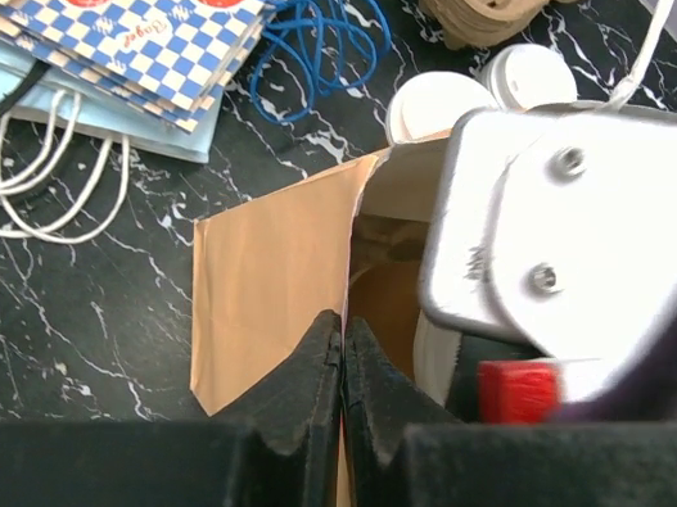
For this image, determine the depth of pixel (84,292). Reply in plain English.
The range from the camera to pixel (84,292) is 15.5 inches.
For this image, determine the depth of pixel (150,401). Reply in plain English.
The range from the camera to pixel (150,401) is 15.3 inches.
For this image, determine the depth of pixel (460,247). Reply in plain English.
The range from the camera to pixel (460,247) is 3.7 inches.
For this image, determine the depth of pixel (28,330). Reply in plain English.
The range from the camera to pixel (28,330) is 15.0 inches.
For this image, determine the depth of pixel (418,120). Reply in plain English.
The range from the camera to pixel (418,120) is 14.8 inches.
For this image, determine the depth of pixel (126,288). Reply in plain English.
The range from the camera to pixel (126,288) is 15.8 inches.
For this image, determine the depth of pixel (633,231). Reply in plain English.
The distance between the lens and pixel (633,231) is 3.4 inches.
Pixel (126,288) and pixel (418,120): distance? Reply in plain English.
The real-world distance between pixel (126,288) and pixel (418,120) is approximately 9.4 inches.
